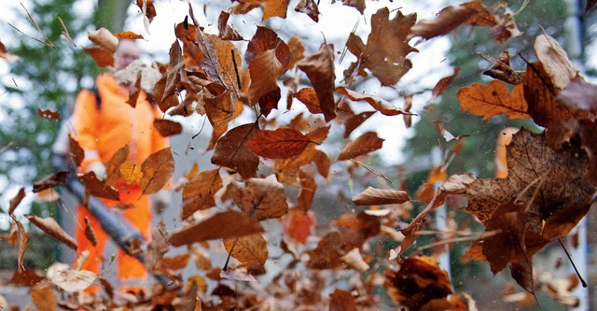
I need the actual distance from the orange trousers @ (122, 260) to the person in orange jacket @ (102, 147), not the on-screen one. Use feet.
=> 2.5
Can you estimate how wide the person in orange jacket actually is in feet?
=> 1.9
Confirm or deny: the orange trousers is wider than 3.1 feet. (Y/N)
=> N
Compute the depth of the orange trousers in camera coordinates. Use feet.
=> 11.0
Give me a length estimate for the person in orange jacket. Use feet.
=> 5.5
